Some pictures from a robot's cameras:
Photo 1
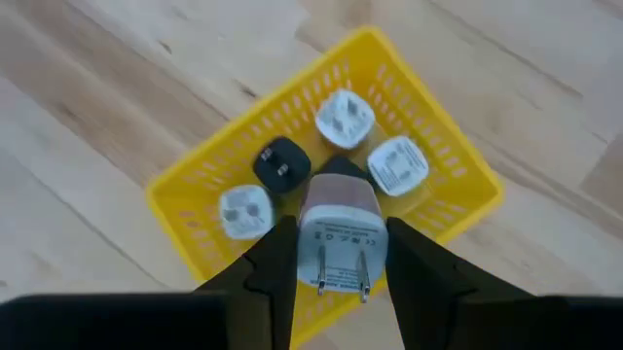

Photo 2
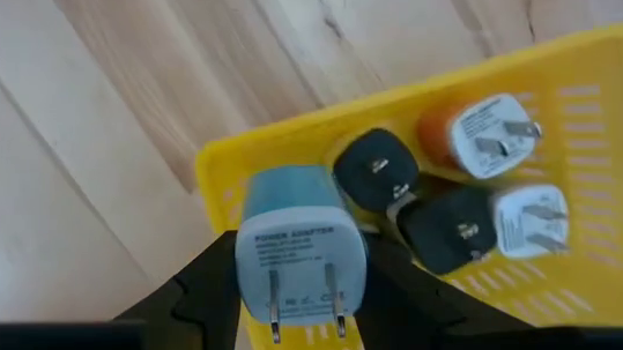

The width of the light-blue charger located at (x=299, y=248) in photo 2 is 1.2 in.
